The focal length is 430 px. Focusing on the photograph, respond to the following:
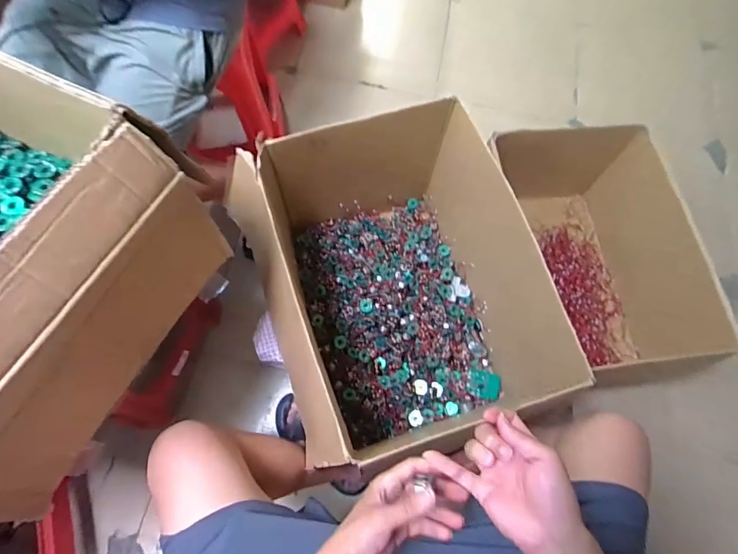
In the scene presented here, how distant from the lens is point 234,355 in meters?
1.181

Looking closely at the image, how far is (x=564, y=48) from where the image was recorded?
1.568 metres

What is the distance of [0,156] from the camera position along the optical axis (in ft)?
2.359

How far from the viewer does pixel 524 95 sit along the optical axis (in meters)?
1.707

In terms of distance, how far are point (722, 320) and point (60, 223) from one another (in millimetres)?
1217

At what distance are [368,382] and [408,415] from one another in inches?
5.63

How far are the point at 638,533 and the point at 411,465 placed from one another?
1.094ft

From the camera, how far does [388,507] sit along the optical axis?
1.468 ft

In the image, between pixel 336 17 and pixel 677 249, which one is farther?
pixel 336 17

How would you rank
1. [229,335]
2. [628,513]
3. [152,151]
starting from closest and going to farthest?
[152,151]
[628,513]
[229,335]

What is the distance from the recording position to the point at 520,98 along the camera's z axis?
5.647 feet

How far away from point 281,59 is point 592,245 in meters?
1.280

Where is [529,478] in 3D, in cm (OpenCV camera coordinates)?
(15.6, 19.5, 42.3)

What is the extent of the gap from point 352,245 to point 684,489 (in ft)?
3.697

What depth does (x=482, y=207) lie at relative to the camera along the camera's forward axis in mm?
988

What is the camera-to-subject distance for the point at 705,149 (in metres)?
1.441

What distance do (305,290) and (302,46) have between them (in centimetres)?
102.6

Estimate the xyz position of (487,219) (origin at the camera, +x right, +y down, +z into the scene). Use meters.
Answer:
(0.274, -0.134, 0.981)

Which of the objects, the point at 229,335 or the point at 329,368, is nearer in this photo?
the point at 329,368

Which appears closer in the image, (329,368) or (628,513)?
(628,513)

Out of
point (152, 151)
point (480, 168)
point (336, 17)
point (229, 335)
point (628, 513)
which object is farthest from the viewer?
point (336, 17)

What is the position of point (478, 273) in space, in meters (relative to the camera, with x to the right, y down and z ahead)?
(0.283, -0.010, 1.105)

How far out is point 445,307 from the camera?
3.788 feet
